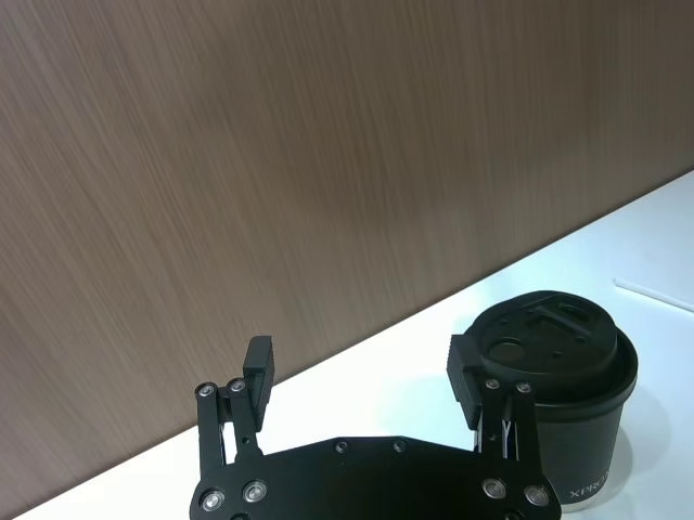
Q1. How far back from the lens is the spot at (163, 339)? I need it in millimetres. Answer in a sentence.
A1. Looking through the camera, the spot at (163, 339) is about 360mm away.

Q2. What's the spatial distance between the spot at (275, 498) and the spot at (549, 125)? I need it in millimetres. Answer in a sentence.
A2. distance from the spot at (275, 498) to the spot at (549, 125) is roughly 482mm

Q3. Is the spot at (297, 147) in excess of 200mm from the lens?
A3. yes

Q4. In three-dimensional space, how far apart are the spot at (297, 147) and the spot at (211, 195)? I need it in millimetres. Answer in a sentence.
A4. A straight line from the spot at (297, 147) to the spot at (211, 195) would be 82mm long.

